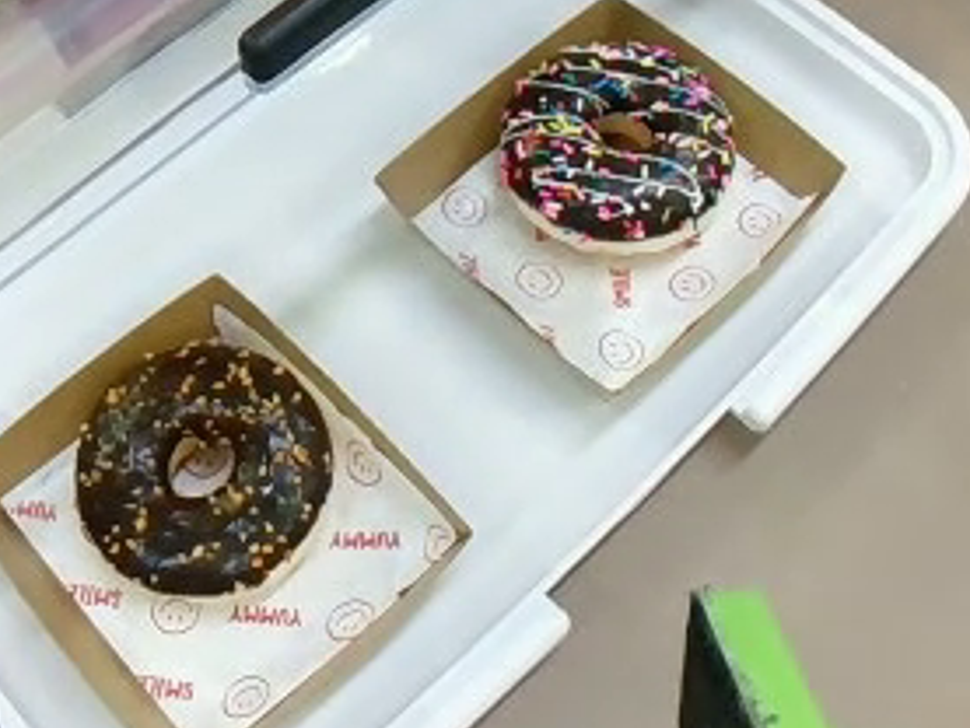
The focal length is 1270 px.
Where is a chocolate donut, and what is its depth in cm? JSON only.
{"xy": [222, 540], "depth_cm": 42.5}
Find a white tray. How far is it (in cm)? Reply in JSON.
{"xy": [246, 187], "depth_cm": 52.8}
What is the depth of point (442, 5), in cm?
56.7
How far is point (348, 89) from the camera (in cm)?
54.9
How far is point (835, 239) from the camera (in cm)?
47.9
